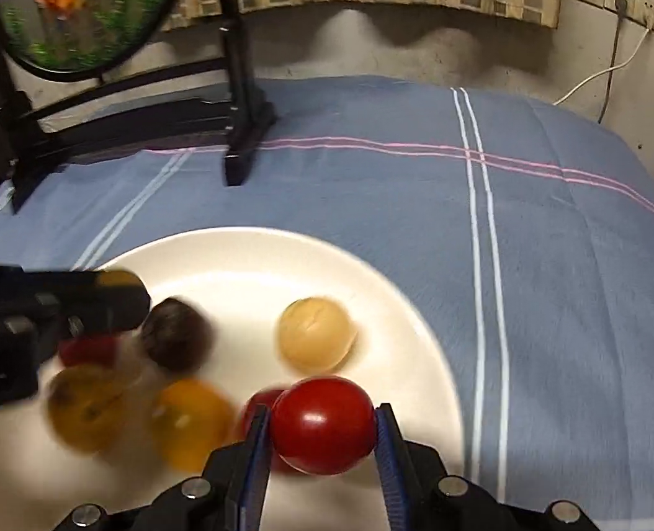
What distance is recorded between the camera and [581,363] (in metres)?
0.17

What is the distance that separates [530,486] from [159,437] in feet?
0.56

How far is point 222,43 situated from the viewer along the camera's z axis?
30.9 cm

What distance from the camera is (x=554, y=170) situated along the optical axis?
299 mm

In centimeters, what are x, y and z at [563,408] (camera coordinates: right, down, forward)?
(12.2, 6.9, 15.8)

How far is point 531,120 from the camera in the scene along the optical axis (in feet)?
1.23

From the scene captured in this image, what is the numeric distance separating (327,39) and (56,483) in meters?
1.02

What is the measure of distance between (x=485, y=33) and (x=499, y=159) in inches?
27.09

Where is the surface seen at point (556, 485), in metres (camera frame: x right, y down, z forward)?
(0.108, 0.098, 0.132)

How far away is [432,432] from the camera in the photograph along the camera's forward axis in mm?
144

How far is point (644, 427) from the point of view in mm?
139

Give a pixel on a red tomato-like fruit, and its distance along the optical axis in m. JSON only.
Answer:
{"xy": [322, 426], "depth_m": 0.100}

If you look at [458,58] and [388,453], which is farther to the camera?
[458,58]

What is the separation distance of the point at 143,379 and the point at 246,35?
1.073 ft

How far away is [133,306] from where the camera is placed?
5.26 inches

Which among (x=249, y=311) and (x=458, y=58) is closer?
(x=249, y=311)

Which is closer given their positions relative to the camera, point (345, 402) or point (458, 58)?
point (345, 402)

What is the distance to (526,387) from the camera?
0.17 metres
